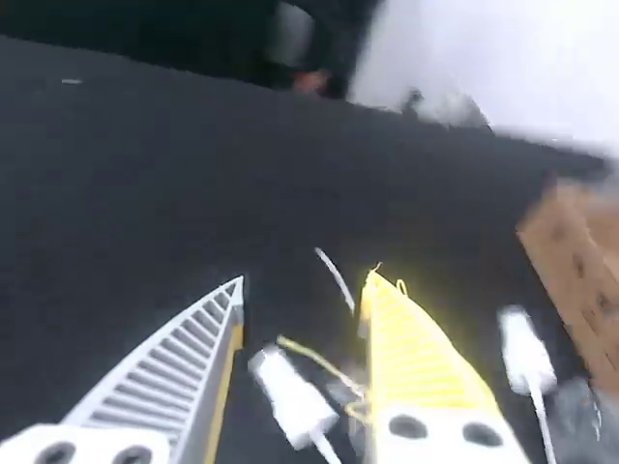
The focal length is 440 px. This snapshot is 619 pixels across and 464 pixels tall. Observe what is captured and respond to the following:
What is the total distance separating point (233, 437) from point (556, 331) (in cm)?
21.9

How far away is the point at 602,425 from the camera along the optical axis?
0.658ft

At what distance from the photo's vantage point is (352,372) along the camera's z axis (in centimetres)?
23.3

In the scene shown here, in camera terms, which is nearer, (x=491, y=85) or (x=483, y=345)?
(x=483, y=345)

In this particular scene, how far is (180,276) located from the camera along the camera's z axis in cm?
25.9

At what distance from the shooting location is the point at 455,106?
5.321ft

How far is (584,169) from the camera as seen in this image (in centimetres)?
46.0

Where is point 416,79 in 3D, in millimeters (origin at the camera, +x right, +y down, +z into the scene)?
(503, -618, 1868)

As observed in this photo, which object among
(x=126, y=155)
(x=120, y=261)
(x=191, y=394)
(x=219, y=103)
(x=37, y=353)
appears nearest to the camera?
(x=191, y=394)

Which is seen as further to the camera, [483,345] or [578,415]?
[483,345]

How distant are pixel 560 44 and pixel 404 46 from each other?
0.775 meters

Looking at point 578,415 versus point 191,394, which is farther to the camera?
point 578,415

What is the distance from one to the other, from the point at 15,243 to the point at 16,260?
0.014 metres

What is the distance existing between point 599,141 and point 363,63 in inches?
44.48

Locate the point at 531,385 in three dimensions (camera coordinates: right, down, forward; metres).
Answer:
(0.129, 0.088, 0.243)

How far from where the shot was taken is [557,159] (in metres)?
0.466

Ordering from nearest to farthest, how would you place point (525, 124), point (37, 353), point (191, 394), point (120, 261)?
1. point (191, 394)
2. point (37, 353)
3. point (120, 261)
4. point (525, 124)

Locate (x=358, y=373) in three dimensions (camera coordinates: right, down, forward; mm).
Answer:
(32, 79, 234)

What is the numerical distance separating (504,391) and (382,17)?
69.57 inches

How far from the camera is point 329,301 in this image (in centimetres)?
26.7

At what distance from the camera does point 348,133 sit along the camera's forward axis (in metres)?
0.416

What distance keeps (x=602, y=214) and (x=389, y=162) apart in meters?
0.164

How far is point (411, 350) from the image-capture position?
0.326ft
